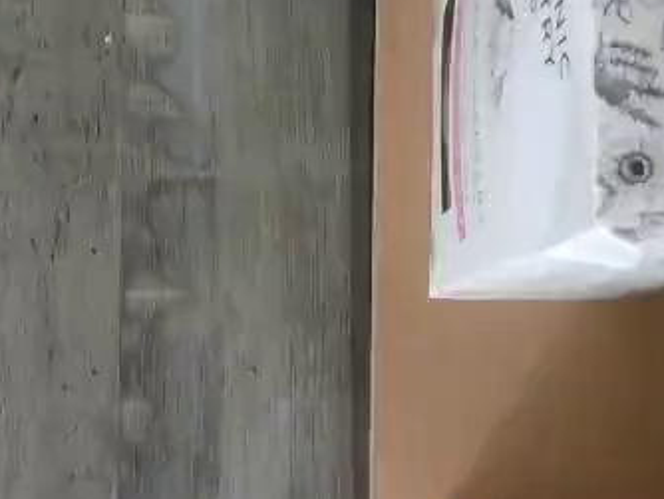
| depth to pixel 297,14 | 49.0cm. |
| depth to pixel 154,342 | 48.0cm. |
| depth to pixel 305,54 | 48.9cm. |
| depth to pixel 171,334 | 48.1cm. |
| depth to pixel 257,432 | 48.0cm. |
